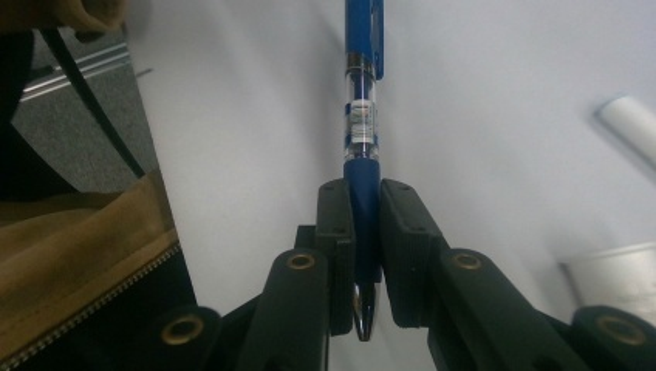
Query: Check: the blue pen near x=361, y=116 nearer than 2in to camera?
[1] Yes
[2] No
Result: [2] No
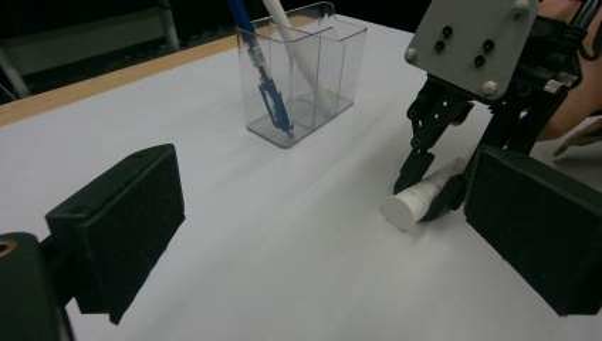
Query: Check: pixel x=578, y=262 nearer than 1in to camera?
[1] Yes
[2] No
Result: [2] No
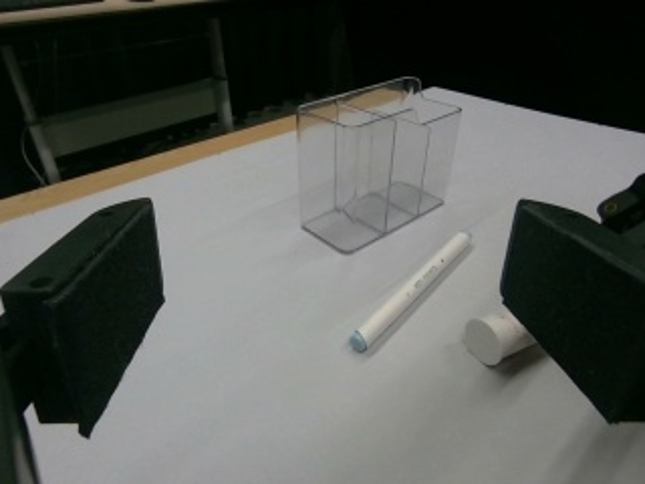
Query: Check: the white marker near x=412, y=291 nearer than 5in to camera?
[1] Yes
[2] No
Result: [2] No
